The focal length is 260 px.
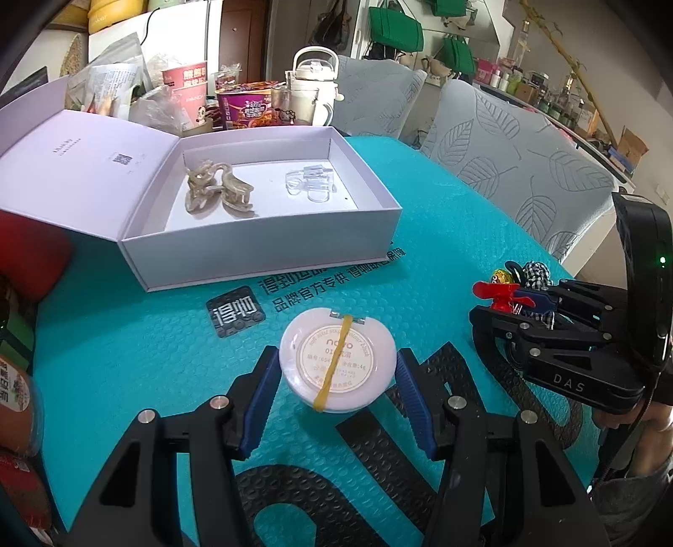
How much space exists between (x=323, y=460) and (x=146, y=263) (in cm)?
17.6

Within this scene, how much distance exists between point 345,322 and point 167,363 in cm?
12.4

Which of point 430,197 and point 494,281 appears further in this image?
point 430,197

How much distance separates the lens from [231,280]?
7.50 inches

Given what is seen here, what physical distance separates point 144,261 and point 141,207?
0.053m

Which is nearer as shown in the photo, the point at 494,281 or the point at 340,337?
the point at 340,337

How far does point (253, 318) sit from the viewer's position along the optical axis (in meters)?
0.172

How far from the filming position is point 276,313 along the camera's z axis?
0.177 metres

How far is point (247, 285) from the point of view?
0.622 ft

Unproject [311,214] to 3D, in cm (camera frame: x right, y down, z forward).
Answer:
(-1.6, -4.7, 16.8)

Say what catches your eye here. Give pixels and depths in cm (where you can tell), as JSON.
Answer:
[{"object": "kettle", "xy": [313, 84]}, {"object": "clear clip", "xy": [309, 184]}, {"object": "open white box", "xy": [260, 257], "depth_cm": 18.3}, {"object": "round white compact", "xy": [305, 361], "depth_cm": 10.3}]

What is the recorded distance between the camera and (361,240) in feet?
0.653

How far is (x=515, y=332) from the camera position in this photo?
124 mm

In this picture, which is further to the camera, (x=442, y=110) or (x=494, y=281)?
(x=442, y=110)

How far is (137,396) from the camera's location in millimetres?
119

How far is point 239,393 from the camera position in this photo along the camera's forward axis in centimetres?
7.7

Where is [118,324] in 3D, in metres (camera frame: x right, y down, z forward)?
(-0.170, 0.031, 0.148)

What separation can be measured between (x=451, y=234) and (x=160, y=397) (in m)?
0.312
